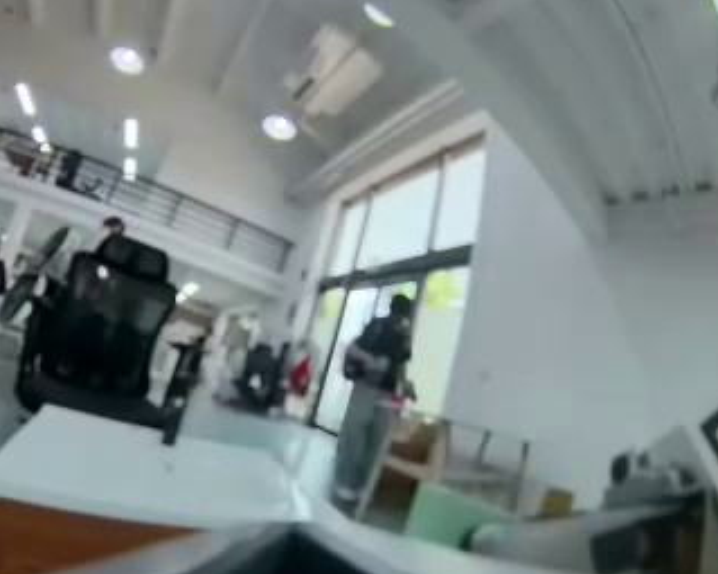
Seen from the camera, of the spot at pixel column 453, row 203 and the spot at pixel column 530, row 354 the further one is the spot at pixel column 453, row 203.
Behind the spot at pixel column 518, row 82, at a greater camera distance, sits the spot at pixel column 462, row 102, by 2.63 metres.
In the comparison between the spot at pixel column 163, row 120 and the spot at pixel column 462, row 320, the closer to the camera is the spot at pixel column 462, row 320.
